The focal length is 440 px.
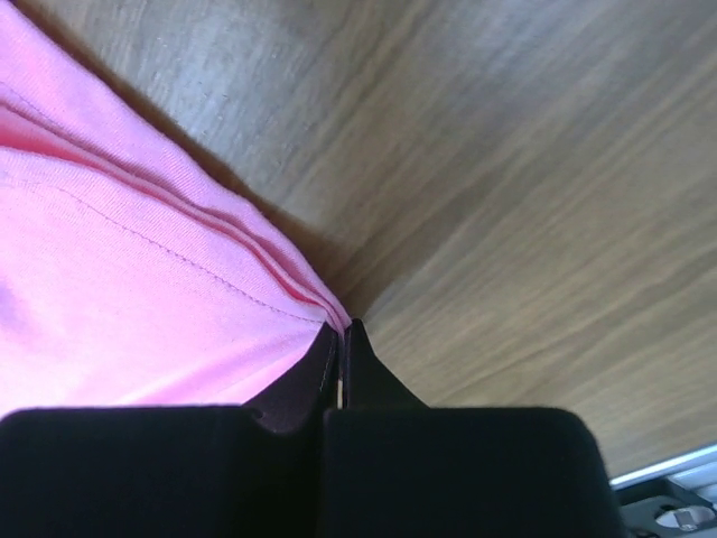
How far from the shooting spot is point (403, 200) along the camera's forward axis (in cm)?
12.2

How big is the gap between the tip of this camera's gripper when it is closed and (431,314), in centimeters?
3.1

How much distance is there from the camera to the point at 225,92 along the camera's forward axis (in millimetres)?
103

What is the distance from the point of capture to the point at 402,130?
4.26 inches

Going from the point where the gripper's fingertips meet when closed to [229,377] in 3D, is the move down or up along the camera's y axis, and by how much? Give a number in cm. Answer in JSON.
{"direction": "down", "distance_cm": 2.2}

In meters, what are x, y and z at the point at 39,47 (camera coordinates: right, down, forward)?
(-0.070, -0.049, 0.095)

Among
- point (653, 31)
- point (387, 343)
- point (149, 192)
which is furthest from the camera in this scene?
point (387, 343)

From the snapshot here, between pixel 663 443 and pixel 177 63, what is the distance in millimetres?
259

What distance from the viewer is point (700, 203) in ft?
0.396

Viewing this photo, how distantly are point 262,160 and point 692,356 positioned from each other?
173 millimetres

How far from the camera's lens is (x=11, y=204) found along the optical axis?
0.400 feet

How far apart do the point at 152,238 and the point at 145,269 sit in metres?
0.014

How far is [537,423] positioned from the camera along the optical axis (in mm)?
33

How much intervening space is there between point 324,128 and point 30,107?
0.071 meters

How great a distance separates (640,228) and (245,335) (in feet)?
0.427

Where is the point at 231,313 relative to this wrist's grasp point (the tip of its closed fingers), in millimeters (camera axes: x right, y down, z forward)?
(-38, -6, -1)

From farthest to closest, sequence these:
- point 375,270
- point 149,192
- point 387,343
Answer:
point 387,343 > point 375,270 > point 149,192

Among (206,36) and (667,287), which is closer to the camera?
(206,36)

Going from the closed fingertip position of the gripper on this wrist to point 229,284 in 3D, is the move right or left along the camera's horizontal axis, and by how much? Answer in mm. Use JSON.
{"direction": "left", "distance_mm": 36}

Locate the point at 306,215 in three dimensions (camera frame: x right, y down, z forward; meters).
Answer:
(-0.016, -0.016, 0.126)

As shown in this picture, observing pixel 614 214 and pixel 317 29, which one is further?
pixel 614 214

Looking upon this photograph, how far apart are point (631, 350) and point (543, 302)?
48 mm

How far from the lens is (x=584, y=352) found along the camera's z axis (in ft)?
0.545

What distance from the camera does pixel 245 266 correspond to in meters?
0.133

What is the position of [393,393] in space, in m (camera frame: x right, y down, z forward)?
(0.006, 0.024, 0.085)

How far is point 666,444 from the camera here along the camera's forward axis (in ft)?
0.704
